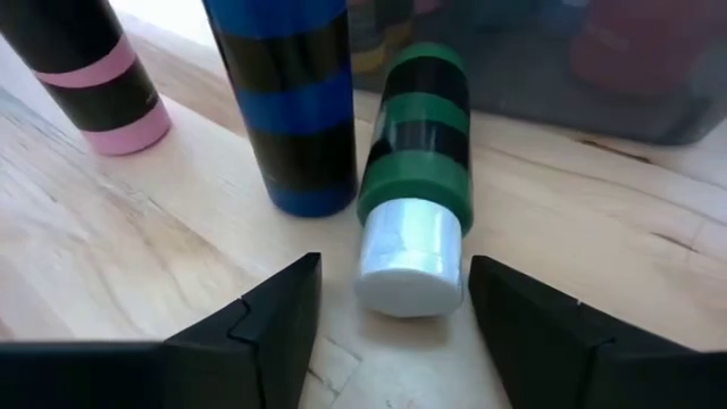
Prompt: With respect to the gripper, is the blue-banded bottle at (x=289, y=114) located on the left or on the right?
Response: I'd say left.

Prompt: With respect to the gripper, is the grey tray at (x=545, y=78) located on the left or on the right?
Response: I'd say right.

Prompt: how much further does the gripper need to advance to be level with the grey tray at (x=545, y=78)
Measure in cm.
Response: About 5.6 centimetres.

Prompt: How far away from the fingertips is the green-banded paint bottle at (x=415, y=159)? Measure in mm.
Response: The green-banded paint bottle at (x=415, y=159) is 32 millimetres away.

